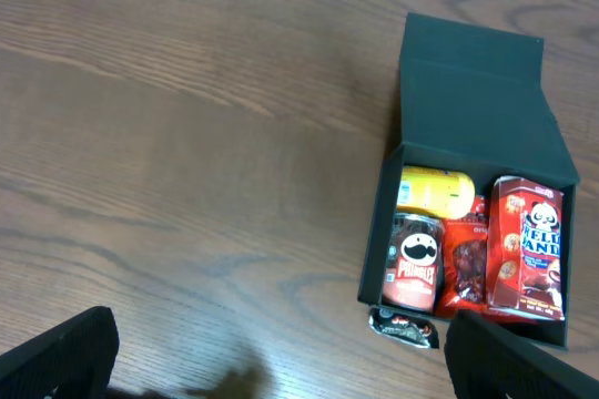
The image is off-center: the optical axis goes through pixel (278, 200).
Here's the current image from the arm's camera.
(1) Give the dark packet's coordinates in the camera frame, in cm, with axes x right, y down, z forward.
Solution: (15.6, 15.4, 42.0)
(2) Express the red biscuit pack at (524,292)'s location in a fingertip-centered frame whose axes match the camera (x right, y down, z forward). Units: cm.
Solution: (25.0, 6.0, 26.6)
